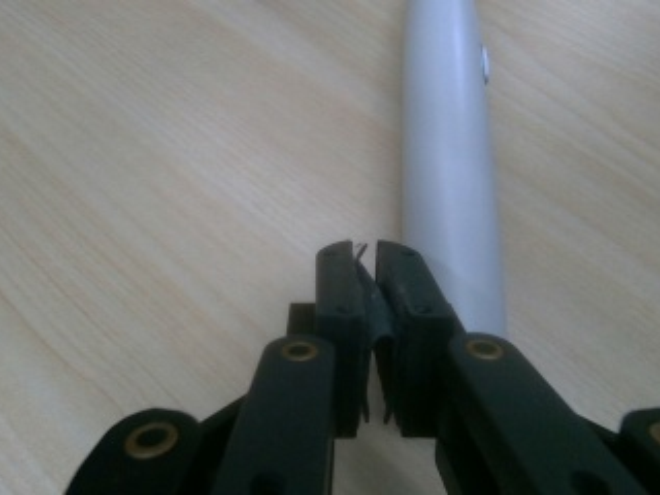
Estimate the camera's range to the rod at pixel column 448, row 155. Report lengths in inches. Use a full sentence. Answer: From the lens, the rod at pixel column 448, row 155 is about 4.5 inches away.
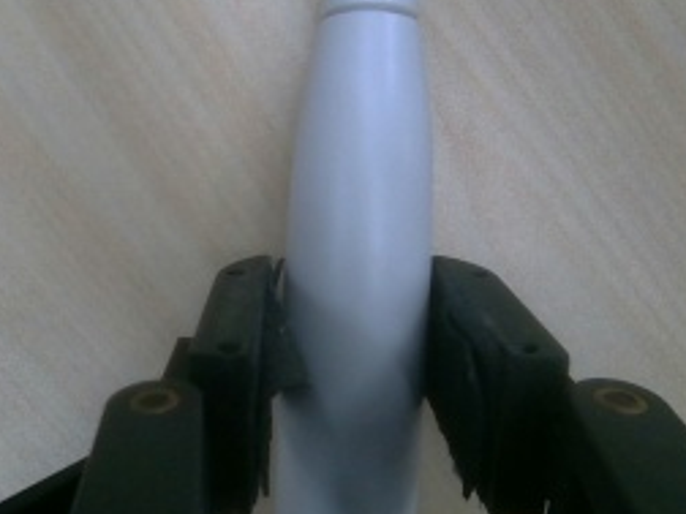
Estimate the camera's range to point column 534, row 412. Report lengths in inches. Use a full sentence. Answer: From the lens, point column 534, row 412 is about 2.9 inches away.
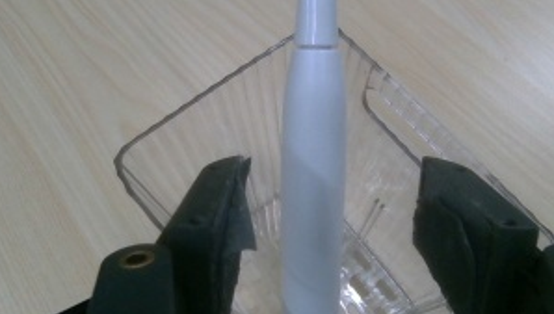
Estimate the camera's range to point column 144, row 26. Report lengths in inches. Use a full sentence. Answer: From the lens, point column 144, row 26 is about 12.1 inches away.
